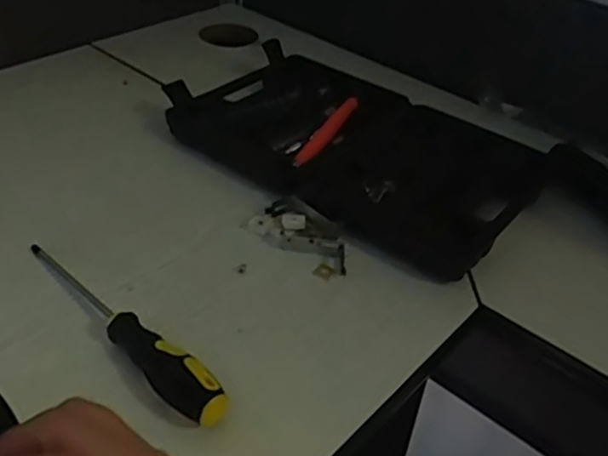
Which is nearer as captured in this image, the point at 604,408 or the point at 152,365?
the point at 152,365

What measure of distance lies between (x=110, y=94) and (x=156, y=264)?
0.294 m

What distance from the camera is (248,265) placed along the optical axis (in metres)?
0.500

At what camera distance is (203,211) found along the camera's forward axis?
1.802ft

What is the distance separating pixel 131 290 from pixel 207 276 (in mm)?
58

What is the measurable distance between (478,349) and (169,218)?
27.9 cm

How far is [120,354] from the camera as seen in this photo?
0.422m

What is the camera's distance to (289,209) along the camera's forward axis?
0.555 m

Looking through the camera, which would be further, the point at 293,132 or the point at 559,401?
the point at 293,132

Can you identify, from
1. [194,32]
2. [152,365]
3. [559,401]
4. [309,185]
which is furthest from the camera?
[194,32]

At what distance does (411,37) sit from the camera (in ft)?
2.605

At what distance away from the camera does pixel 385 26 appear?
0.822 metres

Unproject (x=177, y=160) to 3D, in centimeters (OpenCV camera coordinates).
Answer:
(-12.1, -6.5, 60.6)

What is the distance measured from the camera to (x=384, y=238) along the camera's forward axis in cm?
53.6

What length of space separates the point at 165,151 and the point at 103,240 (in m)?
0.138

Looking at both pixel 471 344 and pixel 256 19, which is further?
pixel 256 19

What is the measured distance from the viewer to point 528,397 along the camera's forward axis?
52.0 centimetres

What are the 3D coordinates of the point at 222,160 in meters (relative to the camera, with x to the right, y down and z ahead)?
(-0.078, -0.065, 0.607)

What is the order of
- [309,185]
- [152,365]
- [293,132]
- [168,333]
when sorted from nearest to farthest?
[152,365] → [168,333] → [309,185] → [293,132]

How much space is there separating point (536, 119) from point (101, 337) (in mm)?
490

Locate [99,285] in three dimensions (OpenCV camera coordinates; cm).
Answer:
(-15.3, 4.3, 47.4)

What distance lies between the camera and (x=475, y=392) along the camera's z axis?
0.574 meters

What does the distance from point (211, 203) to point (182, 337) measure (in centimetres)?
15.0
